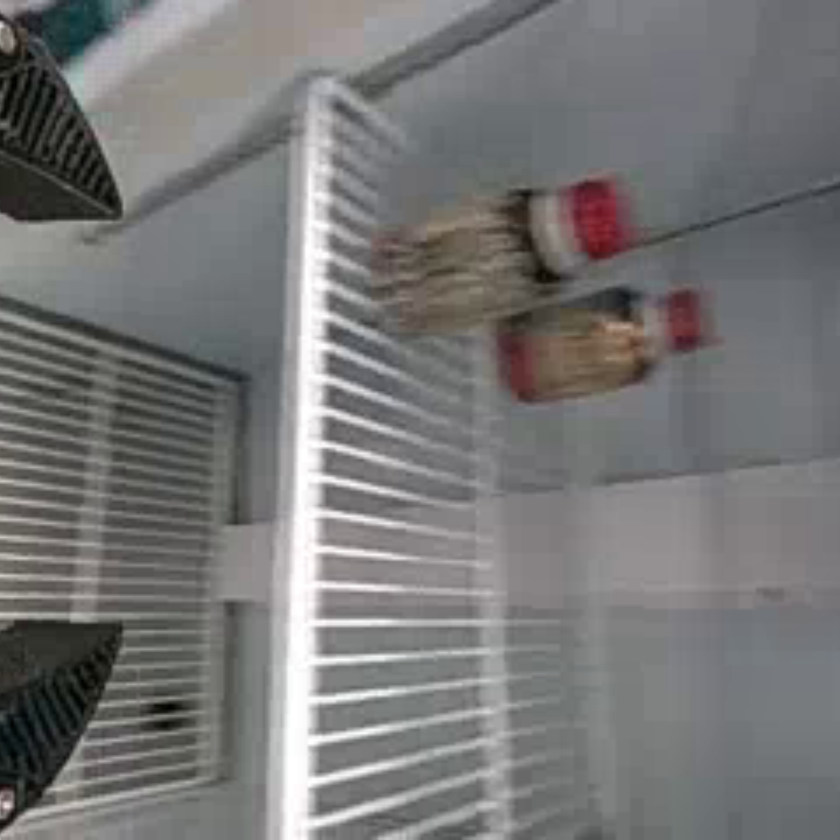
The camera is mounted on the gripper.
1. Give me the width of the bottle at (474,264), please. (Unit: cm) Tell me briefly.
Maybe 5.5 cm.
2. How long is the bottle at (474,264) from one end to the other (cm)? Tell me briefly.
I'd put the bottle at (474,264) at 13.3 cm.
